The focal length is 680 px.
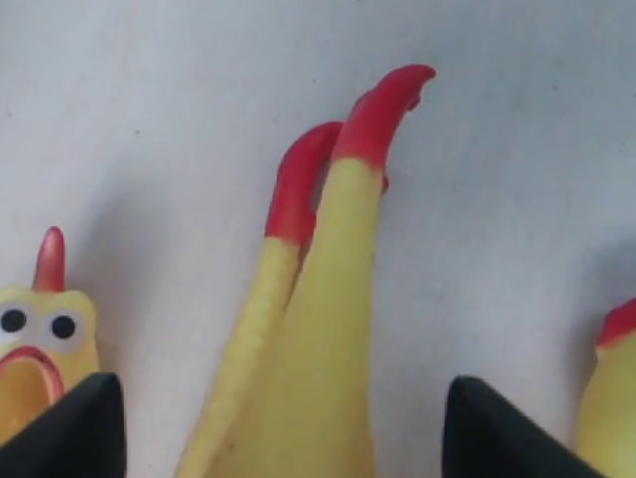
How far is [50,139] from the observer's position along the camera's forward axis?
22.4 centimetres

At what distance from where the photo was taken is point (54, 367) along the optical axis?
0.495ft

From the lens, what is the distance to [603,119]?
0.727 ft

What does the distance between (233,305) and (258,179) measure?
1.65 inches

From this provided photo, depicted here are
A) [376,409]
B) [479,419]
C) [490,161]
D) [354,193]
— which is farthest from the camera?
[490,161]

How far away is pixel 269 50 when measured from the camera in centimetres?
23.3

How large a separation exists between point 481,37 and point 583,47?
33 mm

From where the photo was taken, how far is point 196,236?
8.37 inches

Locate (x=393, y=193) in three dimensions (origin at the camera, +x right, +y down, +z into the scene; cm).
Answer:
(2.4, -1.4, 21.6)

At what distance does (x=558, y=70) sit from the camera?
22.7 cm

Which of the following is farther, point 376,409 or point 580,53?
point 580,53

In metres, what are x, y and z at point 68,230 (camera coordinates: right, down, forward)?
(-0.080, -0.003, 0.214)

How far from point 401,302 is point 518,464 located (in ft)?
0.38

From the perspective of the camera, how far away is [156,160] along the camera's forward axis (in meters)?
0.22

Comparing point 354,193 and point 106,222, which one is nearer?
point 354,193

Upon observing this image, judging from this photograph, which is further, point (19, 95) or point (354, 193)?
point (19, 95)

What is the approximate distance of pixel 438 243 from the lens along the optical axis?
21.0 cm

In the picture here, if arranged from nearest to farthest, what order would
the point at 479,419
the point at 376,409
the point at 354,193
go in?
the point at 479,419, the point at 354,193, the point at 376,409

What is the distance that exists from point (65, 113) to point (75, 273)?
57 mm

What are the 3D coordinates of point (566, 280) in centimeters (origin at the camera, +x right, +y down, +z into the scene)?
(7.3, 1.2, 20.6)

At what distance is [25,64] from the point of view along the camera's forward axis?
0.765 ft

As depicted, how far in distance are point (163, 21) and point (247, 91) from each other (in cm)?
4.2
